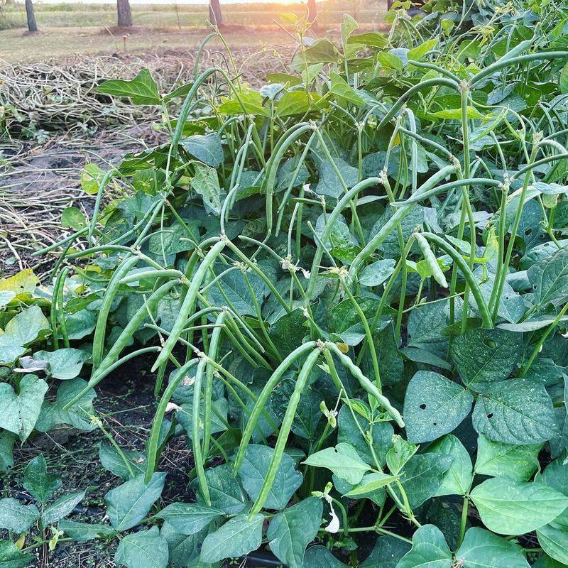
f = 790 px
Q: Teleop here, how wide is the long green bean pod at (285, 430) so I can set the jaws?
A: Best guess: 0.8 cm.
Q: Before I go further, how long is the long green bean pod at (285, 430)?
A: 17.2 cm end to end.
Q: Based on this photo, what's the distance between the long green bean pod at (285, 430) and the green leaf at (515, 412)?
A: My estimate is 27.7 cm.
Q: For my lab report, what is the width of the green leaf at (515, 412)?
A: Close to 7.1 cm.
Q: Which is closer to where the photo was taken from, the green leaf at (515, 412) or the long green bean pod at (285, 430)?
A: Going with the long green bean pod.
